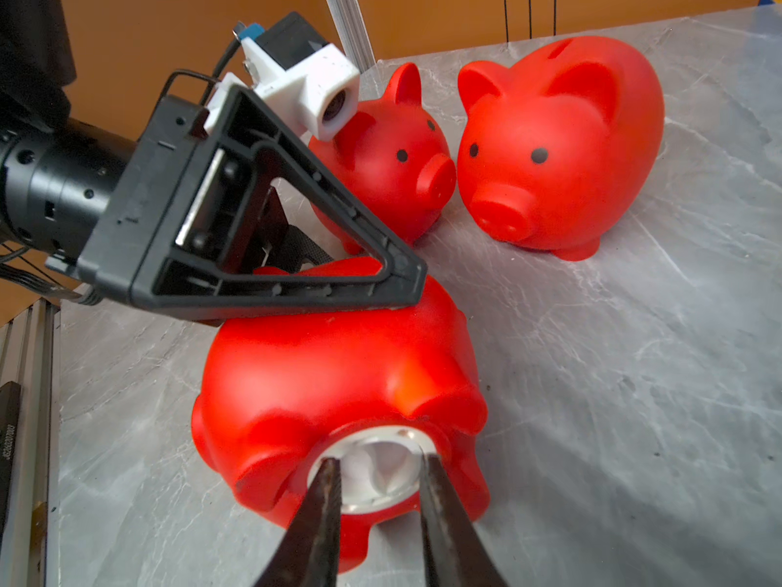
1. Give the up/down error between the gripper's forward axis and the red plastic piggy bank at (357, 388), measured in the wrist camera view.
0.8 inches up
2. How deep is the red plastic piggy bank at (357, 388) relative to the fingertips, in the gripper's pointing direction?
0.4 inches
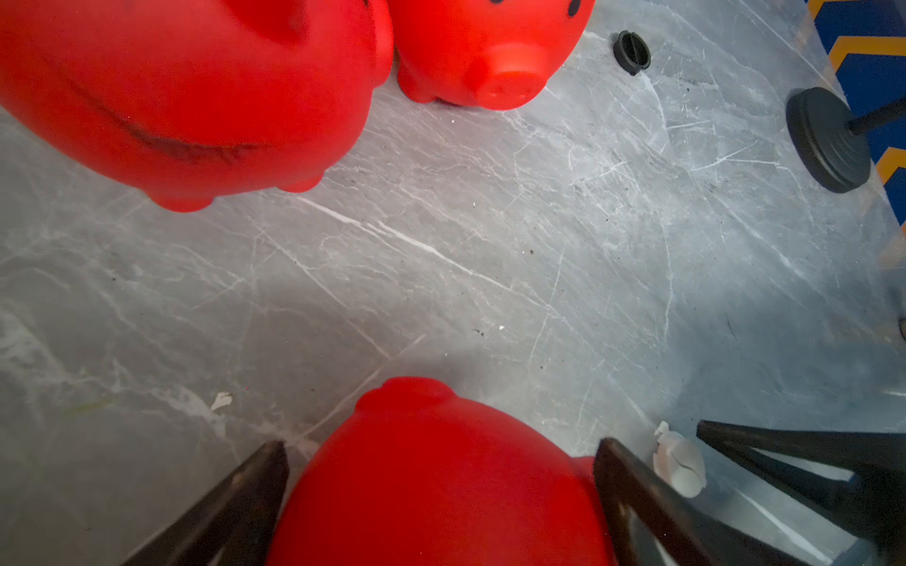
3. Give the up/down error between the gripper's forward axis and the red piggy bank at (203, 99), measured in the wrist camera view.
3.5 inches up
4. How deep is the red piggy bank at (203, 99) relative to the fingertips, in the gripper's pointing direction?
1.1 inches
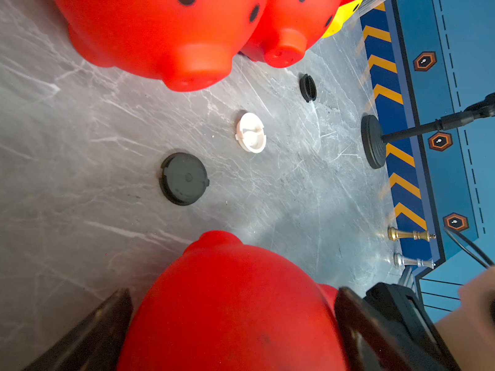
5. Give the up/down error between the gripper's forward axis and the red plastic piggy bank at (294, 23), measured in the wrist camera view.
4.5 inches up
6. How deep is the red plastic piggy bank at (294, 23) relative to the fingertips, in the gripper's pointing direction?
4.5 inches
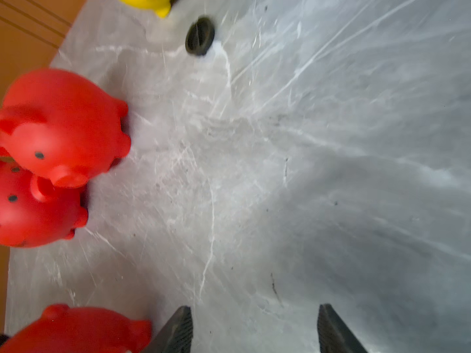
7. Give the up/down error between the gripper's forward axis and the red plastic piggy bank at (92, 334), measured in the wrist camera view.
3.1 inches down
8. How deep is the red plastic piggy bank at (92, 334) relative to the fingertips, in the gripper's pointing direction?
1.7 inches
